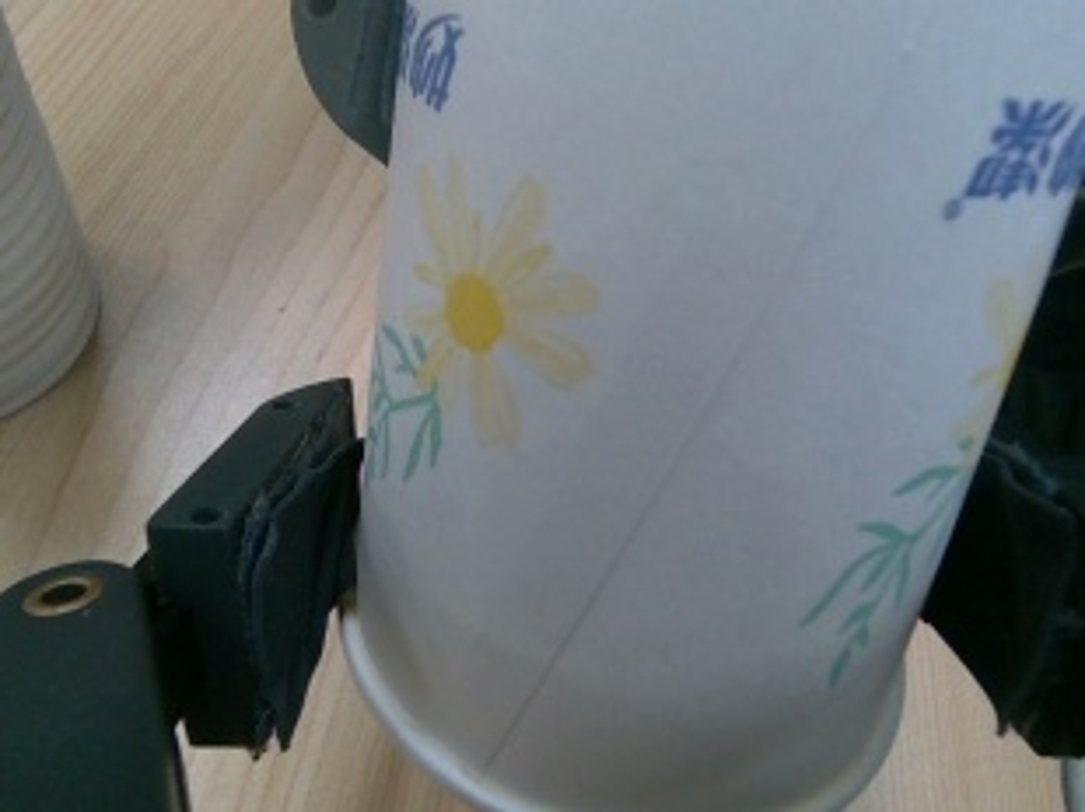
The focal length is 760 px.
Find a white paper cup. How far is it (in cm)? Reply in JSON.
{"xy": [733, 194], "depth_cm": 5.2}
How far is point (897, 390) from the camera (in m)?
0.06
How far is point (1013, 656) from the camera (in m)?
0.08
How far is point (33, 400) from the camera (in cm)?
17.3
